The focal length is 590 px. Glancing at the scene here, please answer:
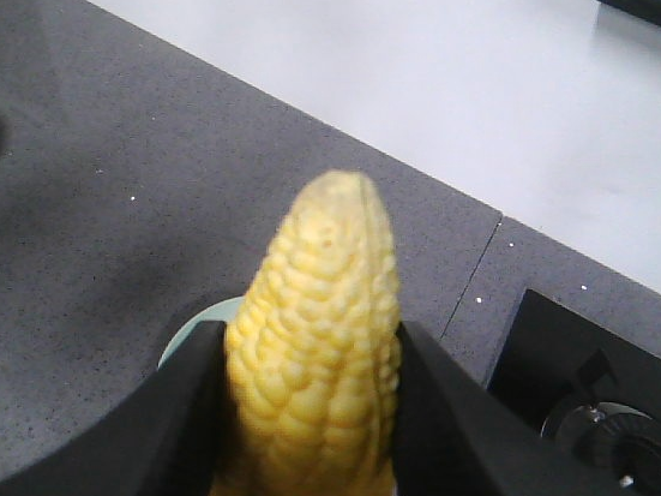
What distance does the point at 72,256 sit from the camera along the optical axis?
618mm

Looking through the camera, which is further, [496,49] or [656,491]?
[496,49]

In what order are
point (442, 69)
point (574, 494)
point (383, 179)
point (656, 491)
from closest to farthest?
point (574, 494)
point (656, 491)
point (442, 69)
point (383, 179)

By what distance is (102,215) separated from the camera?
25.94 inches

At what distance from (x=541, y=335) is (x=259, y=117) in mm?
453

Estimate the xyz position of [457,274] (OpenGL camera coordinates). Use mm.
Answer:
(147, -30, -696)

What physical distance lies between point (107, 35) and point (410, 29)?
466 millimetres

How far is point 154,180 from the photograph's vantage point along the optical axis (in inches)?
27.77

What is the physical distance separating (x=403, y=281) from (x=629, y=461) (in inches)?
10.37

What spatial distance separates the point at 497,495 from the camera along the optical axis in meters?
0.066

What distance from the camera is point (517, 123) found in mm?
701

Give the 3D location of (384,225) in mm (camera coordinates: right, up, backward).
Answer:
(11, 4, -115)

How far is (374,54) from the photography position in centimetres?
73.9

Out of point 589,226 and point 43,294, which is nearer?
point 43,294

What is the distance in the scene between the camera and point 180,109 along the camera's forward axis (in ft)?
2.612

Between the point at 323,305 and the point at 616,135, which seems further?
the point at 616,135

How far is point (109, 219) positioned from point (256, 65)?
1.061 ft

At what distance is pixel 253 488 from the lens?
11.0cm

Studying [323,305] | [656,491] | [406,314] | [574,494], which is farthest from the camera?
[406,314]

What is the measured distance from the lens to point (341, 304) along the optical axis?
10.5 centimetres

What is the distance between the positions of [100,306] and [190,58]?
44.7 centimetres

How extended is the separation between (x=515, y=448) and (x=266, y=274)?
0.179ft

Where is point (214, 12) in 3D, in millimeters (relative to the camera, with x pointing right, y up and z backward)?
(-162, 329, -819)
